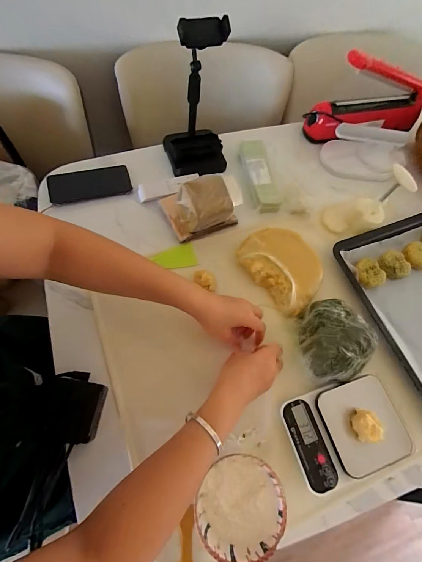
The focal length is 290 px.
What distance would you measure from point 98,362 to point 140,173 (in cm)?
39.7

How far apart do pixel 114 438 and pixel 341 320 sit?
1.290 feet

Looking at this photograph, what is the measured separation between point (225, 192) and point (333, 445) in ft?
1.44

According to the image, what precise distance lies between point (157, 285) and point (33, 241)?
0.520 feet

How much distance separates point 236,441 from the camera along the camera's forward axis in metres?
0.44

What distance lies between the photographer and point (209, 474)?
1.256 feet

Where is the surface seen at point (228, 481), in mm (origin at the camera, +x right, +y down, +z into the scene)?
(23, 270, 386)

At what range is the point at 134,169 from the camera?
621 mm

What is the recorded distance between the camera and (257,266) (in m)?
0.53

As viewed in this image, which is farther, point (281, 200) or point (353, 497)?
point (281, 200)

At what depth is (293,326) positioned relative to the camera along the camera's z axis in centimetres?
51.4

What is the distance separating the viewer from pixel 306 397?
0.46 m

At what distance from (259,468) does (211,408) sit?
0.386 ft

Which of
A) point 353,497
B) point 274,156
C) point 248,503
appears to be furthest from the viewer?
point 274,156

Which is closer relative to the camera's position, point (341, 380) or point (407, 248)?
point (341, 380)

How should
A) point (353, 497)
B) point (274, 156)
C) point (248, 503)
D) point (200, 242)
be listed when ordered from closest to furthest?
point (248, 503) → point (353, 497) → point (200, 242) → point (274, 156)

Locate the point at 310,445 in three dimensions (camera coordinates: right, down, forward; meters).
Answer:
(0.151, 0.248, 0.431)

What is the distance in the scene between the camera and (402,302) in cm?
58.7

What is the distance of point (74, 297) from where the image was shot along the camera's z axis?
502 millimetres

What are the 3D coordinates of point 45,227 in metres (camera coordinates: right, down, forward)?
(-0.200, -0.065, 0.346)

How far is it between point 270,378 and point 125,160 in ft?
1.73

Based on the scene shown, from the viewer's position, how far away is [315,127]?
704 millimetres

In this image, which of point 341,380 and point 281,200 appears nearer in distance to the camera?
point 341,380
